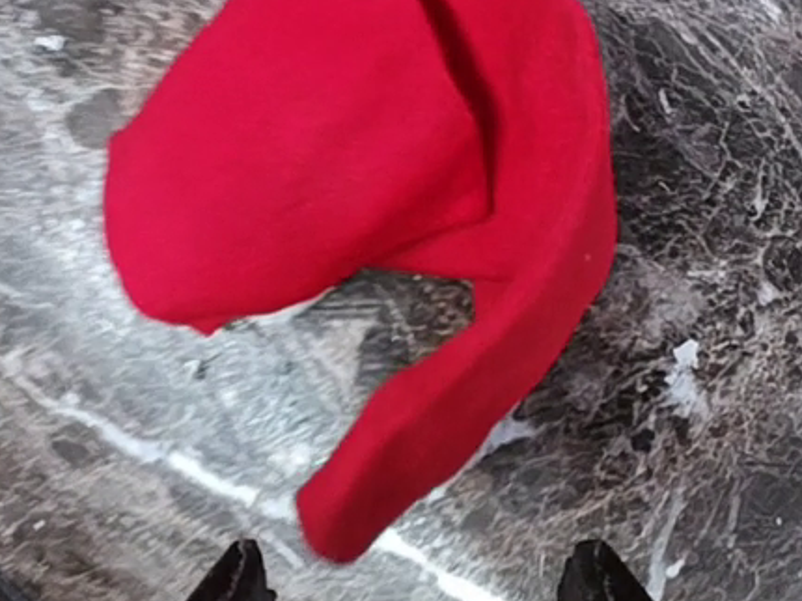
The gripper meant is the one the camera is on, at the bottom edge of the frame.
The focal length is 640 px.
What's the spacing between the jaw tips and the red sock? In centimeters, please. 7.2
